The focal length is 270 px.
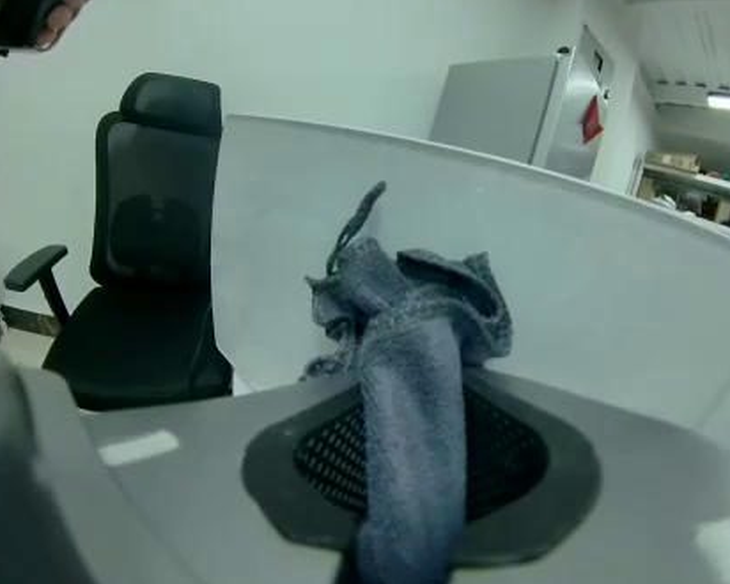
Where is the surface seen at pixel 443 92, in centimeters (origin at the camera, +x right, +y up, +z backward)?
(29.1, 81.2, -86.1)

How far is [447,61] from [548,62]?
0.57 m

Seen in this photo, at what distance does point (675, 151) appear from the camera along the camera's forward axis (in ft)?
5.17

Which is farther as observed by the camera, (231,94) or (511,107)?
(231,94)

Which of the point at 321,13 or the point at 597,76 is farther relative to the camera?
the point at 597,76

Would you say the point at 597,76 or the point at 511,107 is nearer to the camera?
the point at 511,107

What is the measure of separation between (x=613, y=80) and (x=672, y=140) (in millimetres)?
2179

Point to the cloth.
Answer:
[401,351]

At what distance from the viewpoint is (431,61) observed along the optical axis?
0.86m

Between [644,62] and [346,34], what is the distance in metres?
3.12

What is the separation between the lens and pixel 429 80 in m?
0.91

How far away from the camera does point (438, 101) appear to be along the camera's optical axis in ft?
3.20

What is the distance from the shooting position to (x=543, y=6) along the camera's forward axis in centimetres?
74.2

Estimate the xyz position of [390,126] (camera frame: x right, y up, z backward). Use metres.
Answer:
(0.083, 0.696, -0.989)

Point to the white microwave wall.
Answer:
(647,296)

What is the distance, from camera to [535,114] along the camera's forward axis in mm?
562

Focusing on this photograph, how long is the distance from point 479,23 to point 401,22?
43.9cm

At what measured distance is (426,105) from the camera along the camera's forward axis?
972mm

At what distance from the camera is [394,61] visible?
0.84 metres
